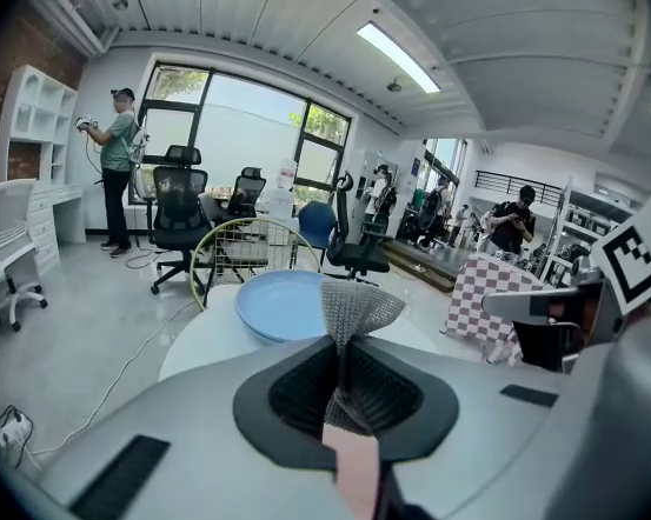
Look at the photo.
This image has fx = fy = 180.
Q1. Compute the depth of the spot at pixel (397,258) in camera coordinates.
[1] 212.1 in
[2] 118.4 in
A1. [2]

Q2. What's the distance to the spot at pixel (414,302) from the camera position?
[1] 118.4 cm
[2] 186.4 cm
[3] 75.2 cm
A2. [2]

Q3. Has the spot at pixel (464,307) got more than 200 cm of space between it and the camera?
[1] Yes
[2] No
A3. [2]

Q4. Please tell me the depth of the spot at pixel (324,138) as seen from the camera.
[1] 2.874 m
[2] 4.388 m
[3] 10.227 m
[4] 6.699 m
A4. [1]

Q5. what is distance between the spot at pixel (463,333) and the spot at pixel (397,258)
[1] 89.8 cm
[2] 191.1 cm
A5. [2]

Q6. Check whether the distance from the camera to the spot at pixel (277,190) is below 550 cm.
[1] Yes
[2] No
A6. [1]

